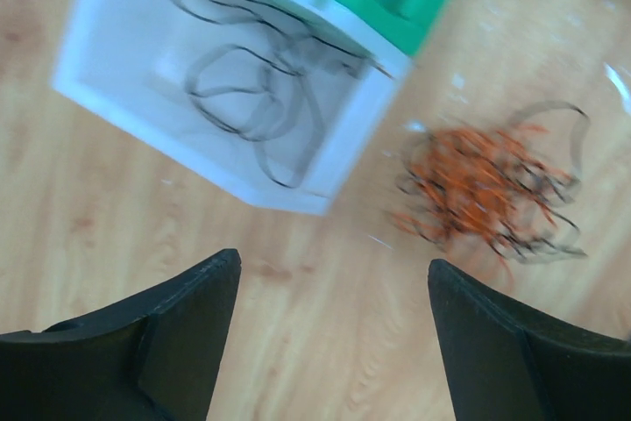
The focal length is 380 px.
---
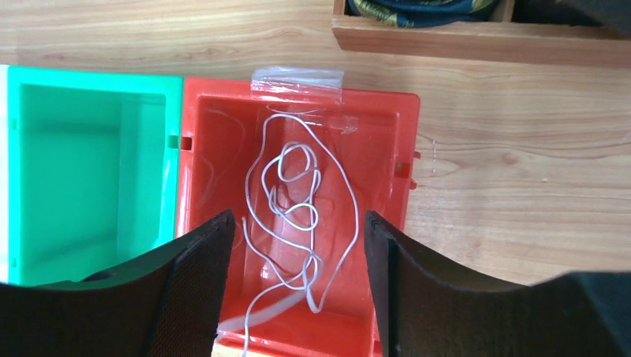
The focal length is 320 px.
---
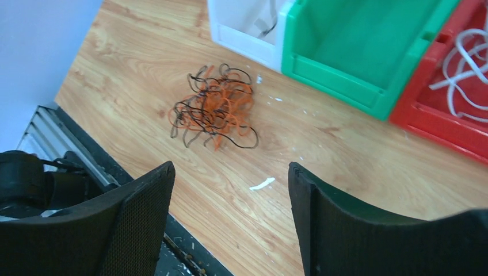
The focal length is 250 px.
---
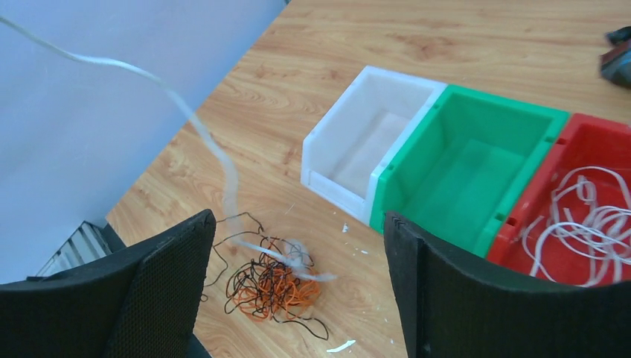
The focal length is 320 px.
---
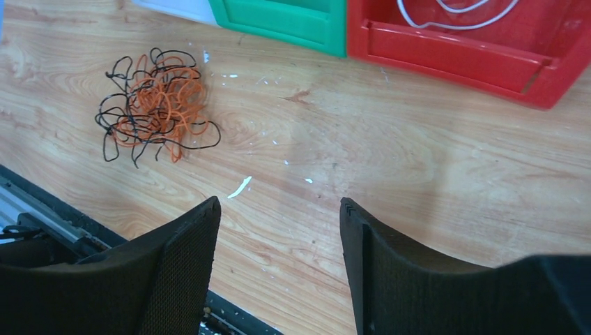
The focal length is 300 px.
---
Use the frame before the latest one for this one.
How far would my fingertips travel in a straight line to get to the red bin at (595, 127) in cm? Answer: 28.9 cm
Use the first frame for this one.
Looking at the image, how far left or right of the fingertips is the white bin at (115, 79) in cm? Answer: left: 13.7 cm
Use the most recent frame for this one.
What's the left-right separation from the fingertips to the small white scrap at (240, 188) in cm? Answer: left: 4.3 cm
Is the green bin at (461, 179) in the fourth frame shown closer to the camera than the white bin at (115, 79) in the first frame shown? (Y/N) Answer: N
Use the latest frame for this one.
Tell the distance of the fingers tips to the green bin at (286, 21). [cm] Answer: 13.6 cm
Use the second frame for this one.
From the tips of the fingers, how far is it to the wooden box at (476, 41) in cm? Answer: 13.3 cm
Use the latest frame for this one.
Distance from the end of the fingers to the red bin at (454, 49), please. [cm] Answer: 12.7 cm
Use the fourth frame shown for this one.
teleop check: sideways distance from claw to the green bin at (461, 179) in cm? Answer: right: 18.4 cm
